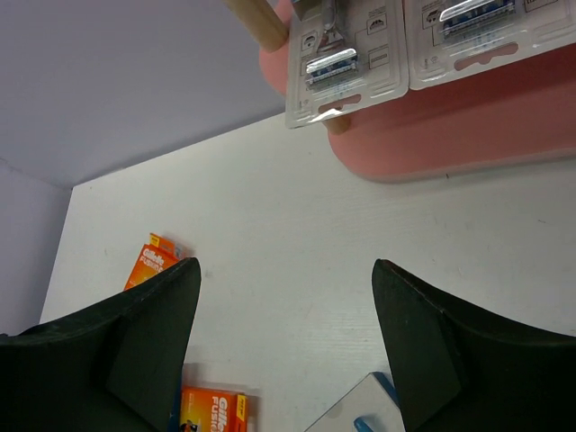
Query: the small orange Gillette box seen at x=207, y=409 less than 40 inches from the end effector fingertips
A) No
B) Yes
Result: B
